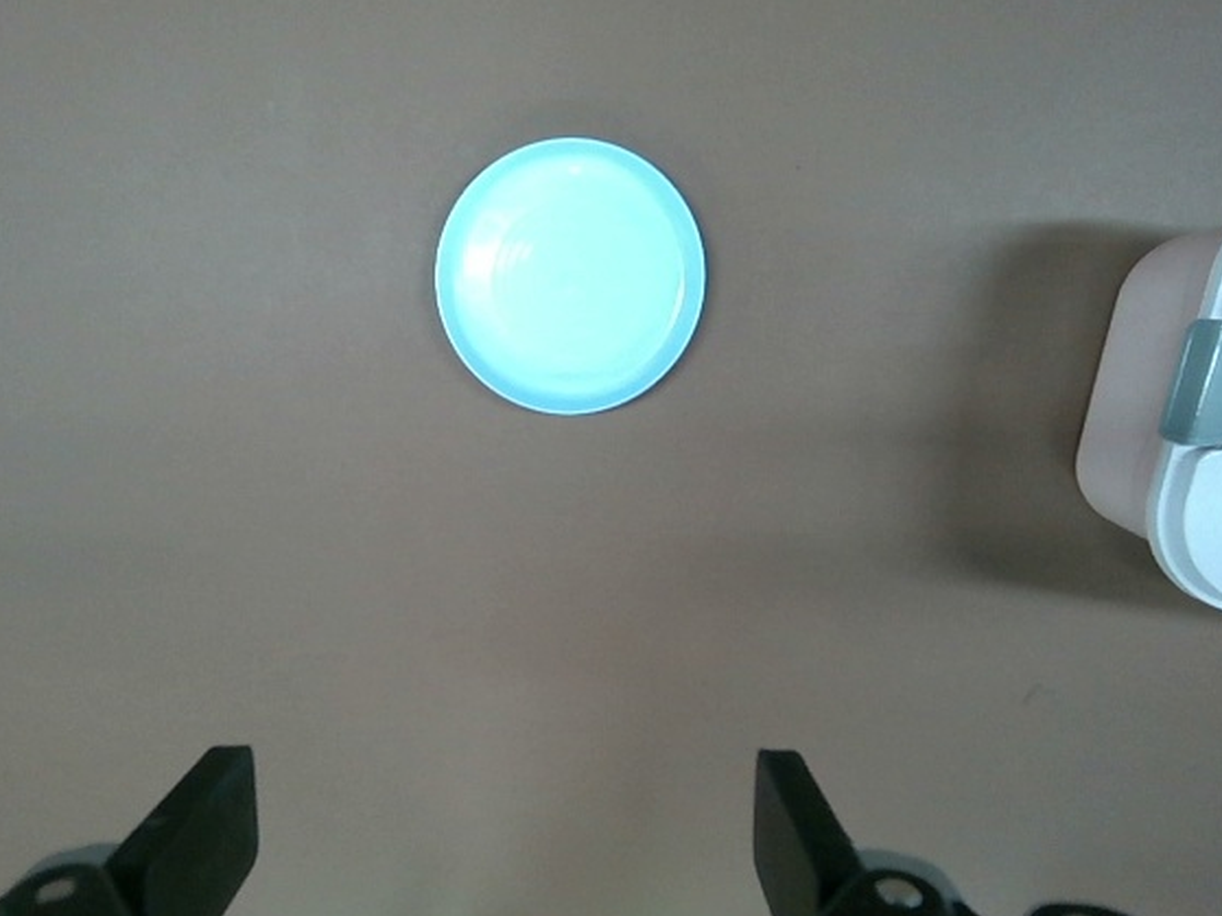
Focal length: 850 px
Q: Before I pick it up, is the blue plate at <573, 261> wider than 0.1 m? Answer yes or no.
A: yes
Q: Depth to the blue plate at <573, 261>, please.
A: It's roughly 583 mm from the lens.
